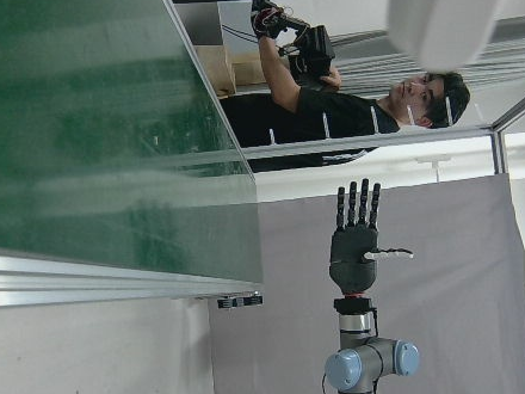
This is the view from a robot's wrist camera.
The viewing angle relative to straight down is 86°.
